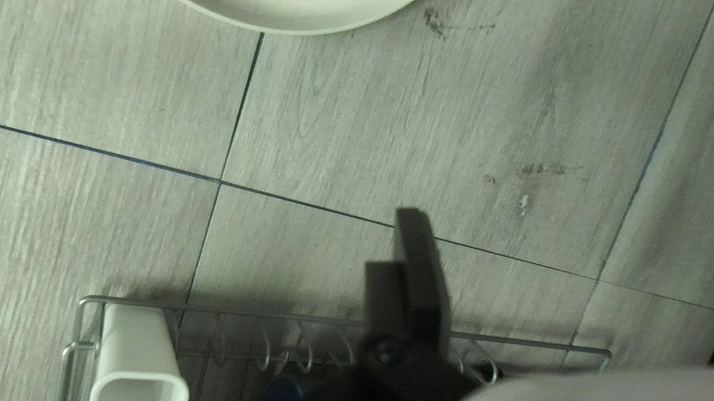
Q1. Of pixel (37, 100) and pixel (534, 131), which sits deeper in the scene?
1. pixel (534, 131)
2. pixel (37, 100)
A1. 1. pixel (534, 131)

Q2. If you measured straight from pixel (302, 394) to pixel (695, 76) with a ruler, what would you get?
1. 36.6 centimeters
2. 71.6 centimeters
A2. 1. 36.6 centimeters

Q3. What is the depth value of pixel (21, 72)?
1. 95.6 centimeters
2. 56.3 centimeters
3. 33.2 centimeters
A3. 3. 33.2 centimeters

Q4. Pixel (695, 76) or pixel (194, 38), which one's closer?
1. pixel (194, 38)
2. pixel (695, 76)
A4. 1. pixel (194, 38)

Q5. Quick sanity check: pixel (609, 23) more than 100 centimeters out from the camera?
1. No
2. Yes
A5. 1. No

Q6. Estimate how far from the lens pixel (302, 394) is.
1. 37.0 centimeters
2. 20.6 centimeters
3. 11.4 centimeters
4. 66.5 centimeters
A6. 1. 37.0 centimeters

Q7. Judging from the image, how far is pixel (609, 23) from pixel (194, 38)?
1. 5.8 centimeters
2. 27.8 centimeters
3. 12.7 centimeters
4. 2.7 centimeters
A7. 2. 27.8 centimeters

